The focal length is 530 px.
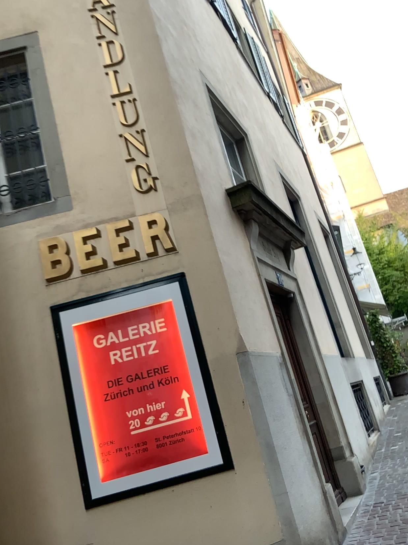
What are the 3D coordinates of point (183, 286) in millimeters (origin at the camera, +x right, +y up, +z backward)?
(-156, -109, -4033)

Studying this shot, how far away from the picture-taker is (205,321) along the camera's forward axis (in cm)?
396

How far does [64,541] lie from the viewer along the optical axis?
11.9ft

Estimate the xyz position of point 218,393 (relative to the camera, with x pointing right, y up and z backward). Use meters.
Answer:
(0.10, -0.86, -3.82)

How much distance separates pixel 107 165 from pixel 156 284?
110 cm

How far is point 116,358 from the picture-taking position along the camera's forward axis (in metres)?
4.02

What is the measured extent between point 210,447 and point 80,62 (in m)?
3.40

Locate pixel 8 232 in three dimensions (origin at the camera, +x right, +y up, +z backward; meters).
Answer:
(-1.56, 0.32, -4.23)

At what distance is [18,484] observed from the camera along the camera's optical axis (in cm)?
374

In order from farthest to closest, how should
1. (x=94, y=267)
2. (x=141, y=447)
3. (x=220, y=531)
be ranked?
(x=94, y=267)
(x=141, y=447)
(x=220, y=531)

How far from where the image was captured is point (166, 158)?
171 inches

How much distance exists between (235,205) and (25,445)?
2.64m

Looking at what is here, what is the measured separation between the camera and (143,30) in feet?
15.8

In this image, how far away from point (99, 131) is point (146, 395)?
2193 mm

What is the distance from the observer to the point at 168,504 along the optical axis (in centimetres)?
366

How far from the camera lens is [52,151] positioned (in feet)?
14.5

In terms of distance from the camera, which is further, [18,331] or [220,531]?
[18,331]

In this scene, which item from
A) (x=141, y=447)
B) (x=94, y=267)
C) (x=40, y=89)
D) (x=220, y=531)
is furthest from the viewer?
(x=40, y=89)

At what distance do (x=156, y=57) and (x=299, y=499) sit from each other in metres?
3.87

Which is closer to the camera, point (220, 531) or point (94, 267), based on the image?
point (220, 531)

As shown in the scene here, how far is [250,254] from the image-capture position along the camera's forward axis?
4.92m

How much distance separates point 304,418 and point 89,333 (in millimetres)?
2108

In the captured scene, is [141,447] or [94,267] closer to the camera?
[141,447]
